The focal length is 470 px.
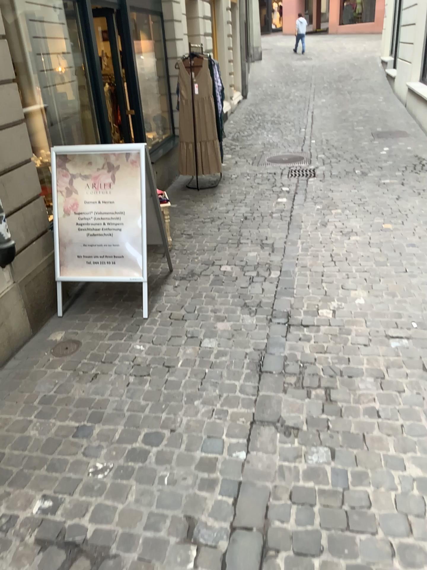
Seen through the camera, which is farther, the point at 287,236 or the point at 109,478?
the point at 287,236

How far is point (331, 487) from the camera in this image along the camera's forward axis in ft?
6.11

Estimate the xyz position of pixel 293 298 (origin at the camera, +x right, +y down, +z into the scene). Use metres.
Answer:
(0.58, 0.14, 3.36)

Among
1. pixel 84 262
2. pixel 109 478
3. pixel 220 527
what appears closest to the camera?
pixel 220 527

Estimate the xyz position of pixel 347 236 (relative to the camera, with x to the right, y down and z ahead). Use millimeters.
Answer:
(1237, -393, 4348)

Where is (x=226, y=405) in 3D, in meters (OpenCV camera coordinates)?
(0.07, 0.63, 2.35)

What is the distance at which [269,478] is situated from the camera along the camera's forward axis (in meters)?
1.92

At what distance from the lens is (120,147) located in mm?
3215

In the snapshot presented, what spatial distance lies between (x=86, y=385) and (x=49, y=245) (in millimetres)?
1146

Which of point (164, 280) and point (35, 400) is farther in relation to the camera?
point (164, 280)

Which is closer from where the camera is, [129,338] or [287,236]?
[129,338]

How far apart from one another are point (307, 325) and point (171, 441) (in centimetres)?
126

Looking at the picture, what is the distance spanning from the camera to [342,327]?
296 cm

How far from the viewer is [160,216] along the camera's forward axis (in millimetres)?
3854

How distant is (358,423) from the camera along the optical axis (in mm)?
2182

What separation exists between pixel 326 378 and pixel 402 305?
1.01m

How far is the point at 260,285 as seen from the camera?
11.8 ft

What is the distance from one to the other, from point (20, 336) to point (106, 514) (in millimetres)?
1507

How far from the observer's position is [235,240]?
4.43m

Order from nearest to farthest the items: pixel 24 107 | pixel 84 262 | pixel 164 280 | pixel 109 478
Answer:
pixel 109 478 → pixel 24 107 → pixel 84 262 → pixel 164 280

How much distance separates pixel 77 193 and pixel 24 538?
215 centimetres

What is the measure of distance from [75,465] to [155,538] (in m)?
0.52

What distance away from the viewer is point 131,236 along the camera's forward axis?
3189mm
